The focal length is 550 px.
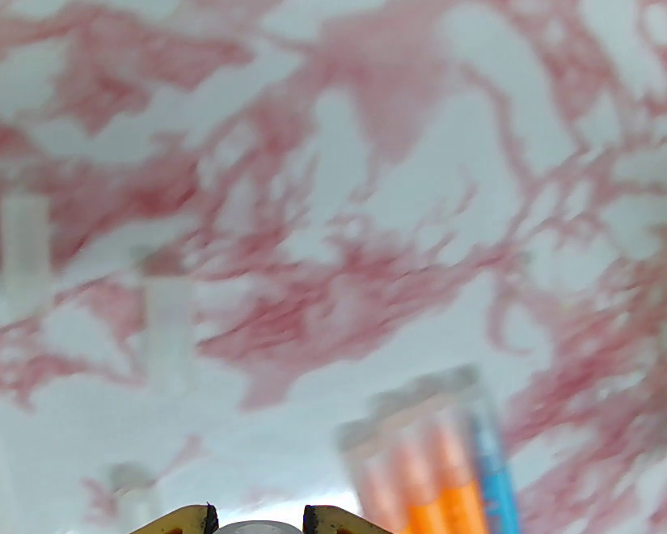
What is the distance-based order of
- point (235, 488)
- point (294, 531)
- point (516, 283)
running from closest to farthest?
point (294, 531)
point (235, 488)
point (516, 283)

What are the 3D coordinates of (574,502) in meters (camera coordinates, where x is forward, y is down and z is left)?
(0.237, 0.117, -0.126)

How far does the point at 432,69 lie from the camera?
0.194 m

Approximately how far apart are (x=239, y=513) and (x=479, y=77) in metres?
0.187

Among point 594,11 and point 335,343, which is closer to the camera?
point 335,343

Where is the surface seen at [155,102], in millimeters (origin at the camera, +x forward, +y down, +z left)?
(162, -53, 55)

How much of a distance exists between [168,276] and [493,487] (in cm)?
15.0

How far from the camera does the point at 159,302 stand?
0.547 ft

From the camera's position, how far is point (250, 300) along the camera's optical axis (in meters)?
0.176

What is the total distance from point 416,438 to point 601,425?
110mm

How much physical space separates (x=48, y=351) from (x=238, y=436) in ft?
0.228

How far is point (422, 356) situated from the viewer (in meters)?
0.199

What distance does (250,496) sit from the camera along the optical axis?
0.180 metres

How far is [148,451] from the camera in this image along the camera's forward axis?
0.168 m

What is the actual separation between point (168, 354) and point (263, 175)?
65 mm

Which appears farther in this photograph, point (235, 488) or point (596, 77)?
point (596, 77)

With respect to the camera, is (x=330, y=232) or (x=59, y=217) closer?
(x=59, y=217)

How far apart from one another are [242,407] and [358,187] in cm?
8.4

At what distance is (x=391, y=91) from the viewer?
189 millimetres

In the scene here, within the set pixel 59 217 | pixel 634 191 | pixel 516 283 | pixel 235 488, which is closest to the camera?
pixel 59 217

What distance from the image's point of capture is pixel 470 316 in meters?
0.205

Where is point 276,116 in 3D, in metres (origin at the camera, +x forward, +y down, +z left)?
(0.176, -0.050, 0.018)

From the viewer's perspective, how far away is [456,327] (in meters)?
0.203
